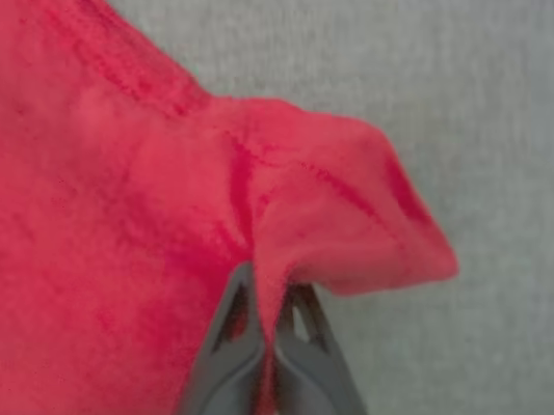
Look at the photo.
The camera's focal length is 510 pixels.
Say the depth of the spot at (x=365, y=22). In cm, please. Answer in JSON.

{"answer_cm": 15.7}

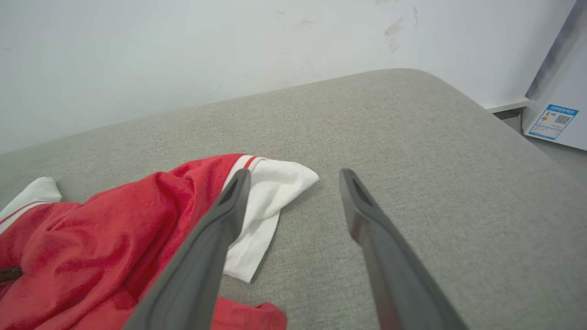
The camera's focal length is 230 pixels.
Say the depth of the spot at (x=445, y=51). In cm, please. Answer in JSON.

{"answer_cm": 58.8}

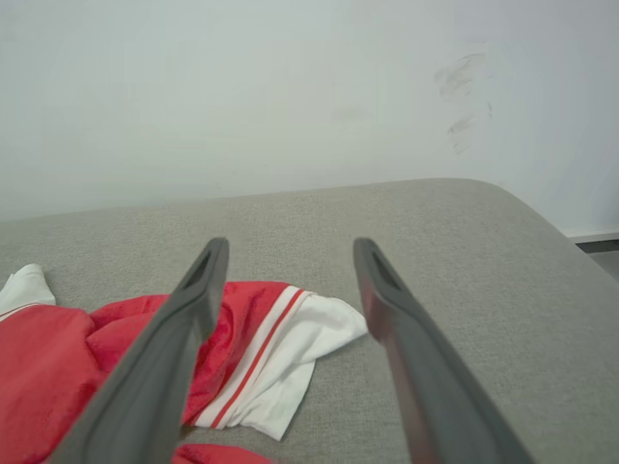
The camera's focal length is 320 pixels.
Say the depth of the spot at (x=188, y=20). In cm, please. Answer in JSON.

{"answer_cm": 47.4}

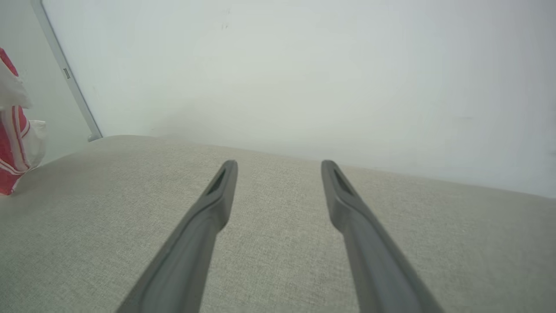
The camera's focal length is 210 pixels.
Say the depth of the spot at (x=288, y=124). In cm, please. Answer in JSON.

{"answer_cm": 59.0}

